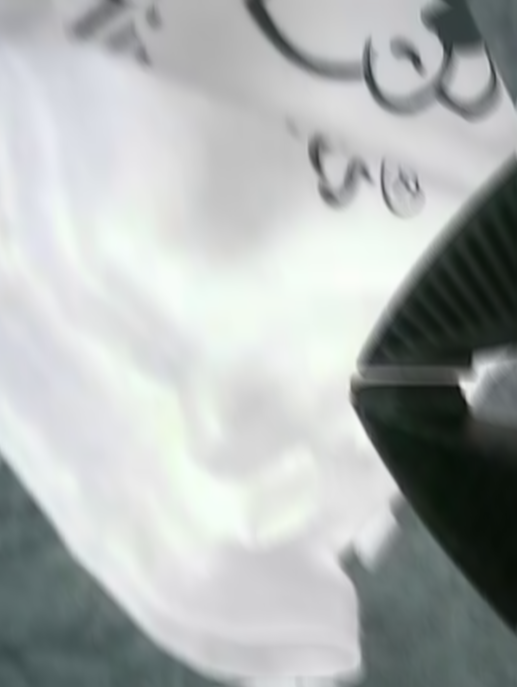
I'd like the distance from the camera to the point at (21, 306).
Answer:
Maybe 144 millimetres.
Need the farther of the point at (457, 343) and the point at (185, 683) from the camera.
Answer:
Probably the point at (185, 683).
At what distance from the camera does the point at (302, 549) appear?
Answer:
Looks like 190 millimetres.
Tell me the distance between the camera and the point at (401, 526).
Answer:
It's 212 millimetres away.
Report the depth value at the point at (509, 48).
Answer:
Maybe 223 millimetres.
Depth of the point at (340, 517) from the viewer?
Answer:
197 millimetres from the camera.
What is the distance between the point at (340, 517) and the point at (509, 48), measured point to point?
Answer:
Roughly 152 millimetres in a straight line.
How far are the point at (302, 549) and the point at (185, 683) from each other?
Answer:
43 millimetres
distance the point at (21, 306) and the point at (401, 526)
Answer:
About 128 millimetres.
